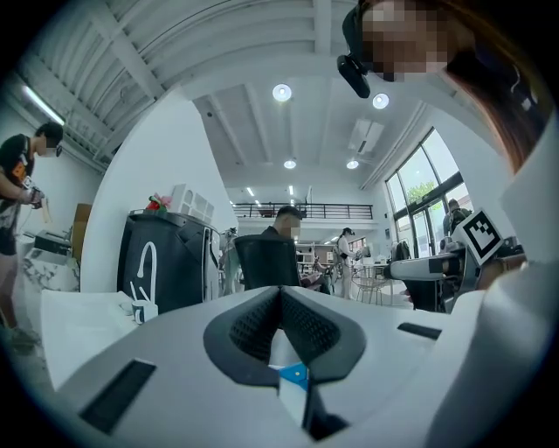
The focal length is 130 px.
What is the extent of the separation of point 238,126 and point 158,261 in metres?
6.143

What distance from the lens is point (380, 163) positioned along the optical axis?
190.63 inches

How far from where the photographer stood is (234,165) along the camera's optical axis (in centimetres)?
688.6

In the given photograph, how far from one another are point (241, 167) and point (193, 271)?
7193mm

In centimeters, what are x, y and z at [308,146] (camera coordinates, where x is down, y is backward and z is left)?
(-358.2, -568.5, -144.3)

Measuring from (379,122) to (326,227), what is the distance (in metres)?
5.150

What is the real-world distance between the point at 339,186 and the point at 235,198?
5944 millimetres

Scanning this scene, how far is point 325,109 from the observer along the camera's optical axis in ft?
13.106

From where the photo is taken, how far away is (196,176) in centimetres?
251.8

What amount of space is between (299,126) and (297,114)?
552mm

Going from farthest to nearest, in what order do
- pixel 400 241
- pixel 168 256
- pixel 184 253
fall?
pixel 400 241
pixel 184 253
pixel 168 256

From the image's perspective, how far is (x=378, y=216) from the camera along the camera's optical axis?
5.874 metres

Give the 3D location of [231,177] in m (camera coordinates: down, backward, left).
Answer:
(-2.562, -7.068, 2.672)

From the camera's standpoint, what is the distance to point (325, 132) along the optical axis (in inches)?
190.29

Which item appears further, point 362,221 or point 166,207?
point 362,221

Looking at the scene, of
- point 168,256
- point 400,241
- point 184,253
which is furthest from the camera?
point 400,241

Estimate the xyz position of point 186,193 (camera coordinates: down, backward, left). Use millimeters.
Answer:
(-515, -2088, 1652)

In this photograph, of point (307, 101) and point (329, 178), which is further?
point (329, 178)

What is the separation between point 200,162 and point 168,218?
2.585 m

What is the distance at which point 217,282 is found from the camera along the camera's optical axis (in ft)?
3.629

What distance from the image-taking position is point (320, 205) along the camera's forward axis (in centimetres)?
662.2

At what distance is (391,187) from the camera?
5.319m

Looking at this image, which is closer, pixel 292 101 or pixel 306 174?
pixel 292 101
